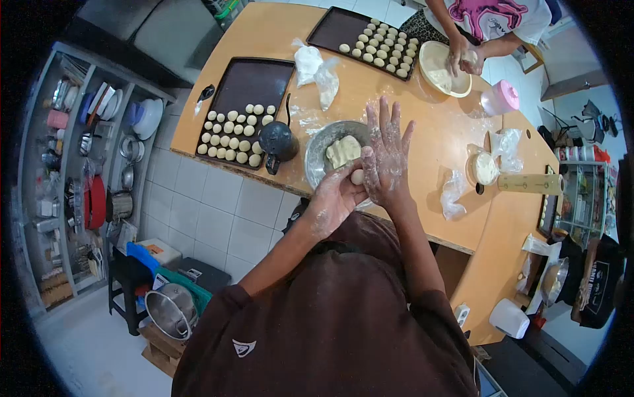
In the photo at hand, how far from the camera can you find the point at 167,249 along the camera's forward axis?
1.214 meters

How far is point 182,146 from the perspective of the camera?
55.0 centimetres

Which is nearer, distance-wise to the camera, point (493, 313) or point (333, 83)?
point (333, 83)

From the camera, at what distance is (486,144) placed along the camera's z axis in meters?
0.559

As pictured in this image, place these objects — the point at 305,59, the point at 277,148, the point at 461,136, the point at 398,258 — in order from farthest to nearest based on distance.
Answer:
the point at 461,136, the point at 305,59, the point at 277,148, the point at 398,258

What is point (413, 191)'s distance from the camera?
57.1 cm

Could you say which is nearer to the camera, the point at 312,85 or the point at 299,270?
the point at 299,270

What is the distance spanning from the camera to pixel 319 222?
0.304 metres

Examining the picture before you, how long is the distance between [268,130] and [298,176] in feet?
0.546

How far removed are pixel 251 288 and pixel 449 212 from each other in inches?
23.63

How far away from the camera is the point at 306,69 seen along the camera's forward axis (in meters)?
0.516

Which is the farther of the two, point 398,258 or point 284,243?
point 398,258

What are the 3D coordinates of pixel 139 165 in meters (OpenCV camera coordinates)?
(-1.460, -0.322, 1.110)

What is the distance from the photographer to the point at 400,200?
1.040 feet

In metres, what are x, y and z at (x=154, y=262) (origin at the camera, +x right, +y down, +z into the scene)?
(-1.127, 0.377, 0.979)

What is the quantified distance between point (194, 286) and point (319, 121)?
1100mm

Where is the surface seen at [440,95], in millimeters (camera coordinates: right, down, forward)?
(417, -387, 548)

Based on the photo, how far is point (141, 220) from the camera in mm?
1232

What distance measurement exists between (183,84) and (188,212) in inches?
46.82

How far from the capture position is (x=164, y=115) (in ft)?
3.823

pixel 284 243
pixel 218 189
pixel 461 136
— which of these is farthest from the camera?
pixel 218 189

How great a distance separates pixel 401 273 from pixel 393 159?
0.211 m

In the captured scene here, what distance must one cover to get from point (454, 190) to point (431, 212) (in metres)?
0.102
